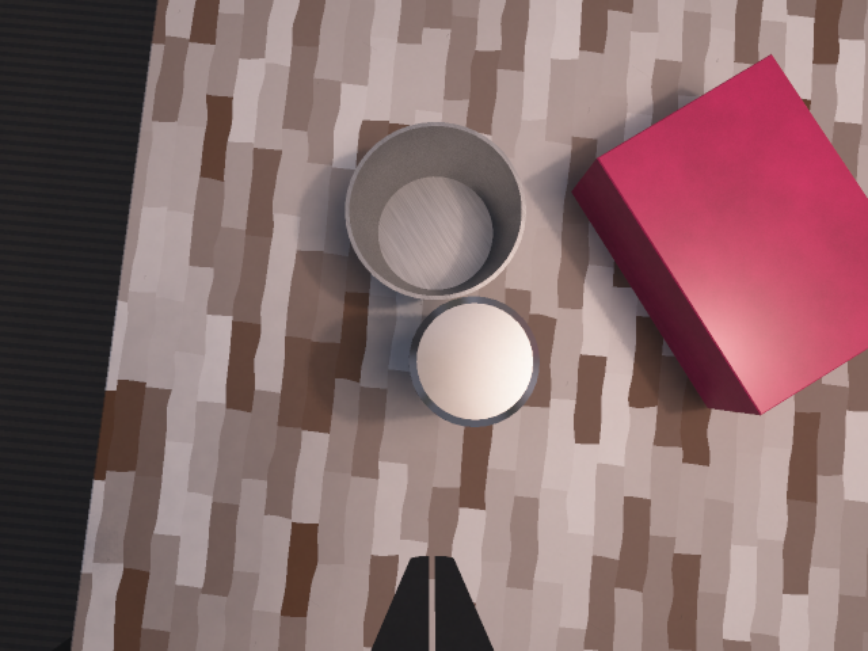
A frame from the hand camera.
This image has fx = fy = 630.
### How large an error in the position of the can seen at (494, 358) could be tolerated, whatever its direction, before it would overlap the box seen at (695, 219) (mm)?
94 millimeters.

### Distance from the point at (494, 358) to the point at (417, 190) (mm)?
170 millimeters.

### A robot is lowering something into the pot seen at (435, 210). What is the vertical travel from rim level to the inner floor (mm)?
61 millimeters.

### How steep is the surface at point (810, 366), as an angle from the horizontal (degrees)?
0°.

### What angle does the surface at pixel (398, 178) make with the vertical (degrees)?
11°.

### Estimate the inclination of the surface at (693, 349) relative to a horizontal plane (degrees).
90°.

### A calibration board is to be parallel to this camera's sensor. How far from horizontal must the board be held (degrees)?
4°.

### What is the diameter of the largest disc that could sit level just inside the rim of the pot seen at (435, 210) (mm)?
102 millimeters.

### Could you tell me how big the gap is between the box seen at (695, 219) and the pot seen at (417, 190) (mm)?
47 millimeters.

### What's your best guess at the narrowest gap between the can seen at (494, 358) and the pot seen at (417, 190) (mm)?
6 millimeters.

